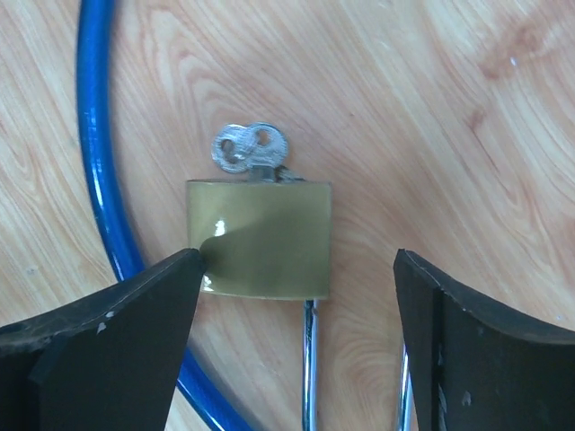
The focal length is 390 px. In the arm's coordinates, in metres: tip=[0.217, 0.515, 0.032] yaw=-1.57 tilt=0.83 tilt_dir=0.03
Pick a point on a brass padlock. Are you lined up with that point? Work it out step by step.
Brass padlock: at (260, 238)
Where the gripper would land if lowered straight down: (292, 259)
Error right in the picture ≈ -0.011 m
Error up in the picture ≈ 0.009 m
Picture right, in the arm's axes = (cos(yaw), sin(yaw)) = (cos(-1.57), sin(-1.57)) = (0.001, -1.000)
Picture up, in the arm's axes = (-sin(yaw), cos(yaw)) = (1.000, 0.001)
Move = error right · picture right + error up · picture up = -0.011 · (0.001, -1.000) + 0.009 · (1.000, 0.001) = (0.009, 0.011) m
New position = tip + move = (0.217, 0.515) + (0.009, 0.011) = (0.226, 0.526) m
Distance to move = √(0.009² + 0.011²) = 0.014 m
Lined up (within 0.02 m)? 0.014 < 0.02, so yes
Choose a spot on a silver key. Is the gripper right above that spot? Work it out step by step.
Silver key: at (251, 149)
Where the gripper would land if lowered straight down: (292, 259)
Error right in the picture ≈ -0.017 m
Error up in the picture ≈ 0.043 m
Picture right, in the arm's axes = (cos(yaw), sin(yaw)) = (cos(-1.57), sin(-1.57)) = (0.001, -1.000)
Picture up, in the arm's axes = (-sin(yaw), cos(yaw)) = (1.000, 0.001)
Move = error right · picture right + error up · picture up = -0.017 · (0.001, -1.000) + 0.043 · (1.000, 0.001) = (0.043, 0.017) m
New position = tip + move = (0.217, 0.515) + (0.043, 0.017) = (0.260, 0.532) m
Distance to move = √(0.043² + 0.017²) = 0.046 m
Lined up (within 0.02 m)? 0.046 ≥ 0.02, so no
